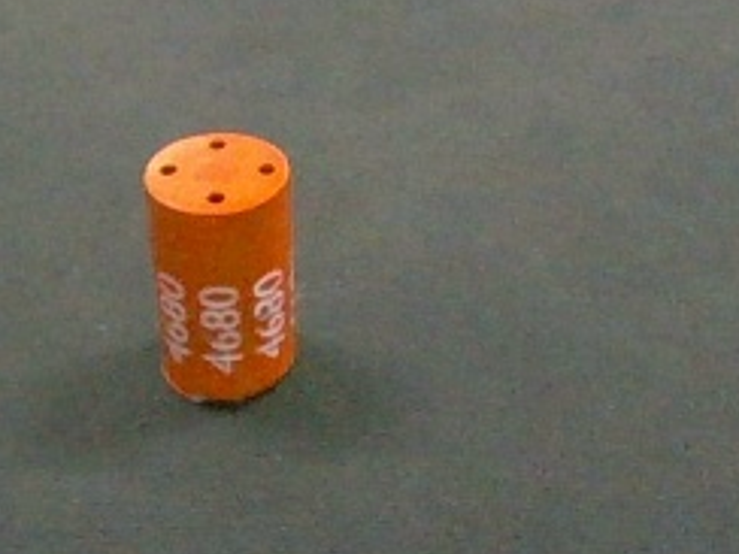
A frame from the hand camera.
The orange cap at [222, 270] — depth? Somewhere near 36.7 centimetres.
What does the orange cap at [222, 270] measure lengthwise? Somewhere around 8.7 centimetres.
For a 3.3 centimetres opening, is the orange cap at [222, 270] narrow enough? no
